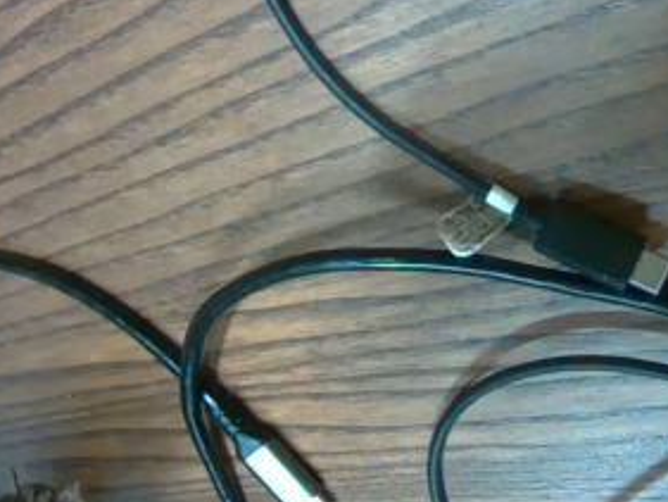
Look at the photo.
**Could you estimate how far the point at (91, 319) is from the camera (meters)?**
0.225m

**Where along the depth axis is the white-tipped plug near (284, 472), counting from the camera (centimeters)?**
21.2cm

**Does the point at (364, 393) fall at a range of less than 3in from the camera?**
no

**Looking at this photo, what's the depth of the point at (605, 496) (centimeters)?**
18.1cm

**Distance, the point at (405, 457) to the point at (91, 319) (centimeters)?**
9.4cm

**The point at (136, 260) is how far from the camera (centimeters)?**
21.0cm

